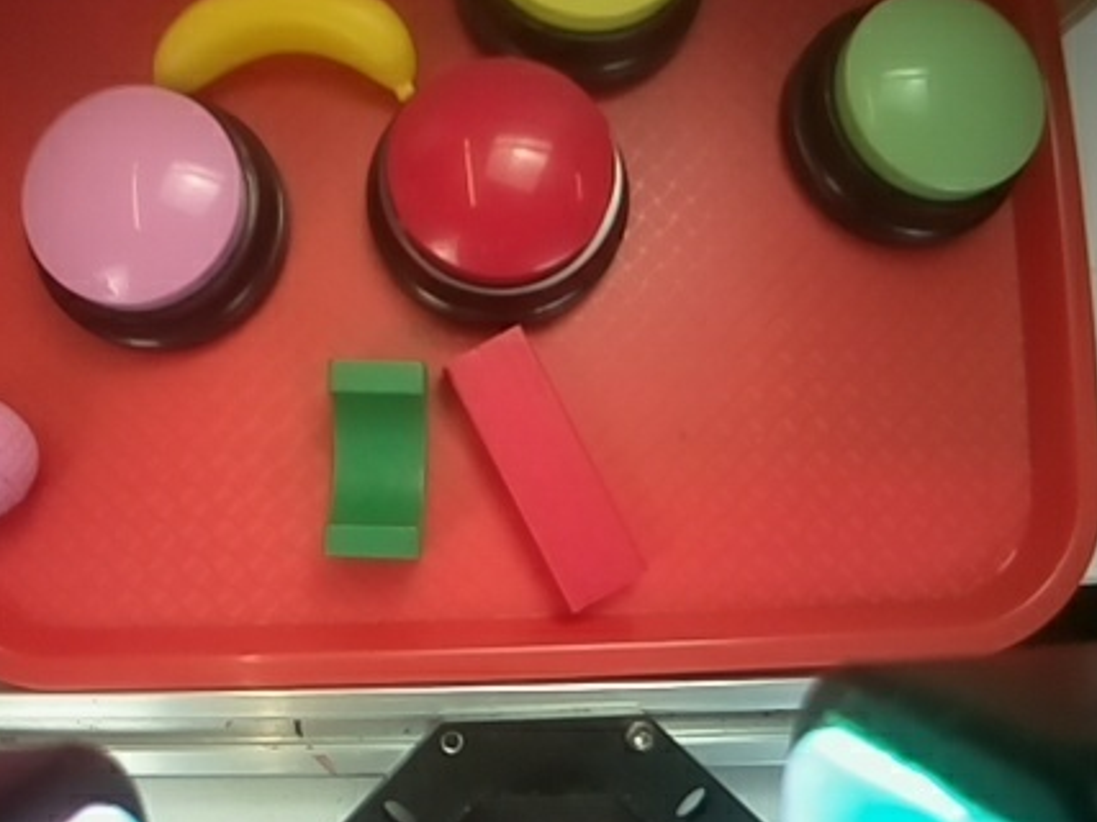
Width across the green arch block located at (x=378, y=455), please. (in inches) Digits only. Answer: 1.2
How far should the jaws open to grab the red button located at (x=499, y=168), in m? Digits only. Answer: 0.075
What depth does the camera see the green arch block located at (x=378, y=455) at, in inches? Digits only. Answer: 10.7
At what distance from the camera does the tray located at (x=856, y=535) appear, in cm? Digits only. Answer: 29.0
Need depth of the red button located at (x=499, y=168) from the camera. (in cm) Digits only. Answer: 25.4
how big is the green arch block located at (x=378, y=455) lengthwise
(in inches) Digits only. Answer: 2.4
